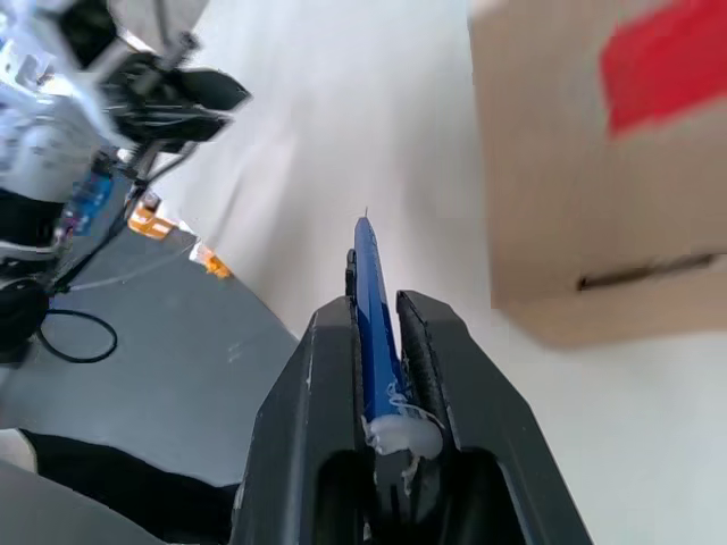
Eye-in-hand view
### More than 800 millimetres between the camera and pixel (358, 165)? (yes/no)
No

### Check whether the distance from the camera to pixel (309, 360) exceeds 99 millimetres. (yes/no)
No

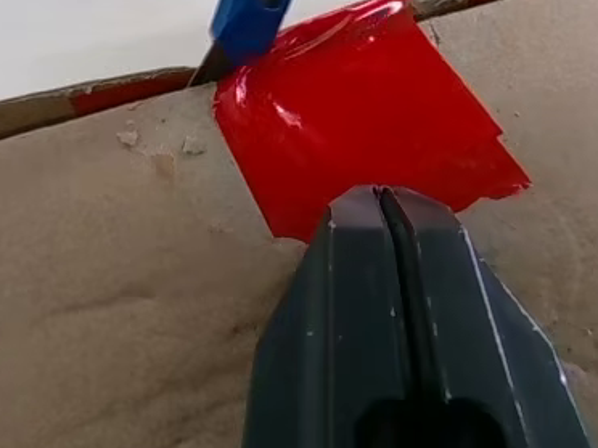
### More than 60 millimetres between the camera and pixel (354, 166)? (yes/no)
Yes

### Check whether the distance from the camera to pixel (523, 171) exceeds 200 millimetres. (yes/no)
No

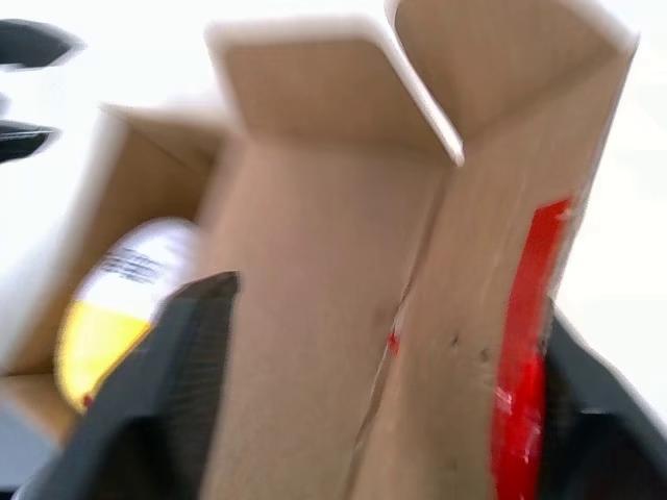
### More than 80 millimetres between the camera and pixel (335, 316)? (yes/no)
Yes

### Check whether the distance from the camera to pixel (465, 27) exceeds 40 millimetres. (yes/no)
Yes

